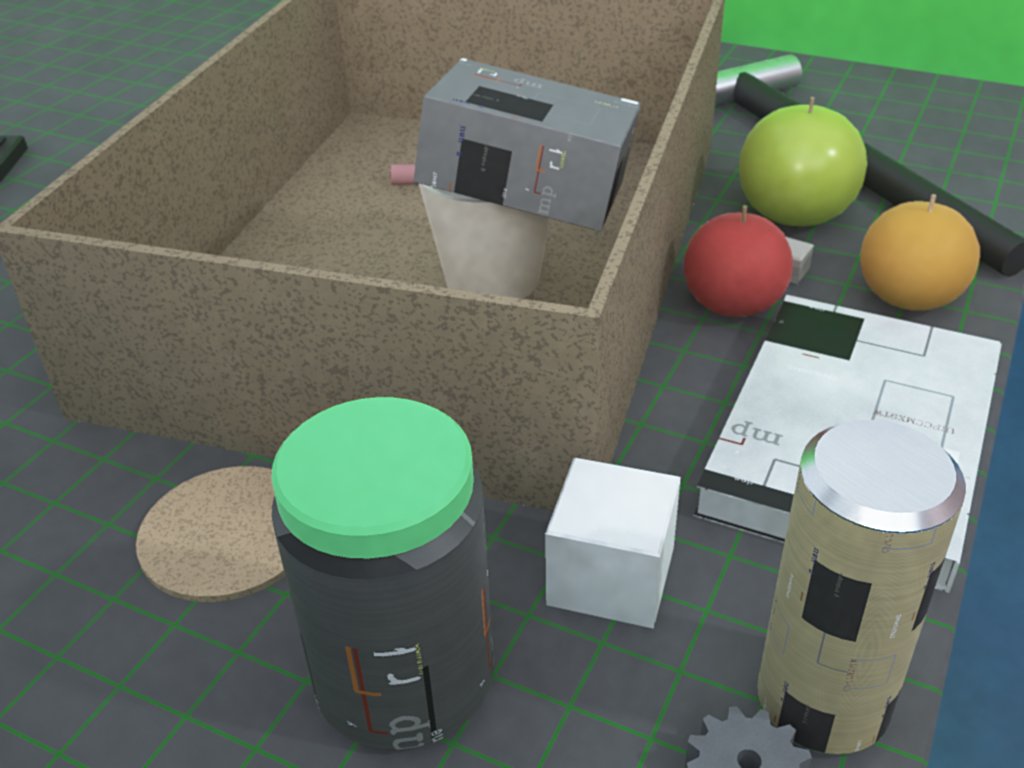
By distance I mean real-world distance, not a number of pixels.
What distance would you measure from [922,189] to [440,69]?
1.211 feet

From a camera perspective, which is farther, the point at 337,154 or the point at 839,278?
the point at 337,154

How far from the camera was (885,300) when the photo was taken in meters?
0.644

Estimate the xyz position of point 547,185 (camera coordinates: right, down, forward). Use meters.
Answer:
(0.019, -0.105, 0.567)

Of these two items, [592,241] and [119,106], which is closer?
[592,241]

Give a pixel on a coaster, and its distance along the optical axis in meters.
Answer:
(213, 537), 0.516 meters

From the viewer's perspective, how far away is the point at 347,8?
827 mm

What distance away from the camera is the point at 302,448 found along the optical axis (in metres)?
0.380

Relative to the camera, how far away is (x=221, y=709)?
1.462ft

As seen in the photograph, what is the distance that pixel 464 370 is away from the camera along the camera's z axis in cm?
48.8

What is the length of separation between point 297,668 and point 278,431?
13.6 cm

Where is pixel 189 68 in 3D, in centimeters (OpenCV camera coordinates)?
(-29.2, -28.6, 97.2)

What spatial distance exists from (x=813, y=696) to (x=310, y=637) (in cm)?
18.8

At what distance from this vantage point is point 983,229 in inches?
26.65

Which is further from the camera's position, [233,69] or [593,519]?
[233,69]

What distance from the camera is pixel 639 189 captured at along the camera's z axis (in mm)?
533

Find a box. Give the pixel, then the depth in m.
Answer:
(525, 143), 0.557 m

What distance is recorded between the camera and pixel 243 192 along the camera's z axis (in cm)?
73.4

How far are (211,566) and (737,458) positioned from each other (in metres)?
0.256
